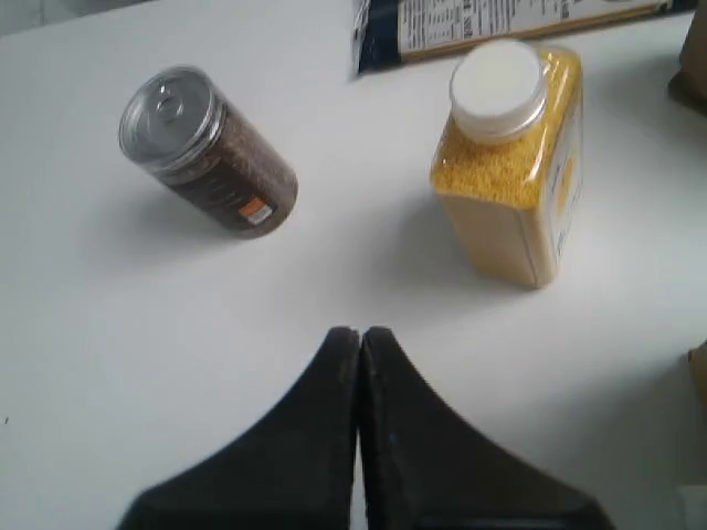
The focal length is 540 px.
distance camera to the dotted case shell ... Dotted case shell not found
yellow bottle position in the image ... (514, 166)
